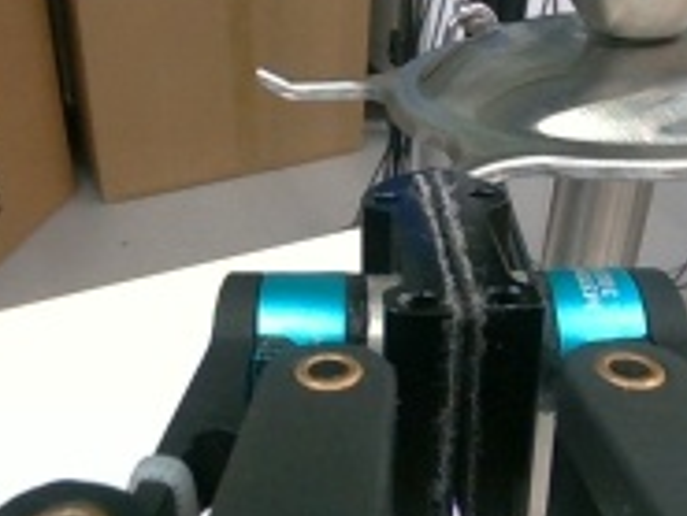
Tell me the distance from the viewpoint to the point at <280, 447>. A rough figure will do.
6 cm.
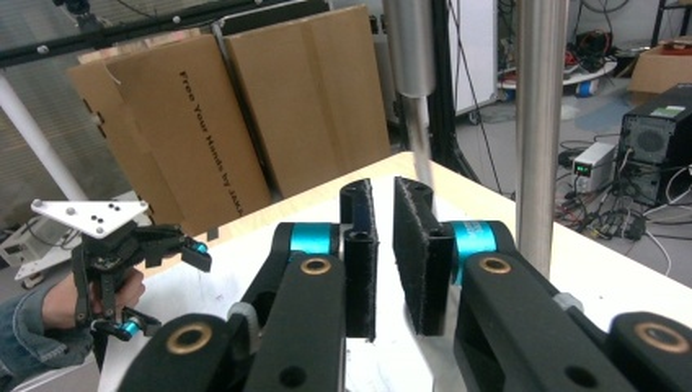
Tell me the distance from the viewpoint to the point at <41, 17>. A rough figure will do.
226 cm.
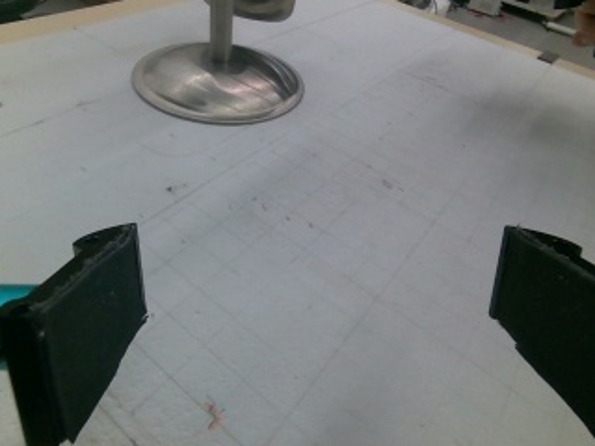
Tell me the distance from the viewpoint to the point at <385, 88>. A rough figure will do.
39 cm.
